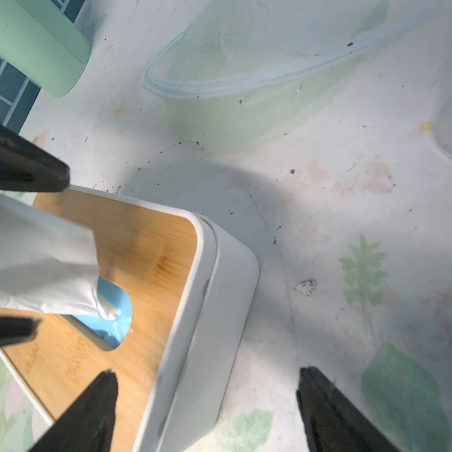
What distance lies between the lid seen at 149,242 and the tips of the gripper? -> 62mm
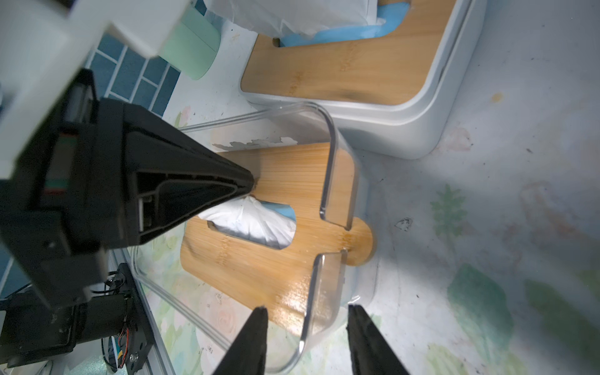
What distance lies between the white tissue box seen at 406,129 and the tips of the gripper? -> 115mm
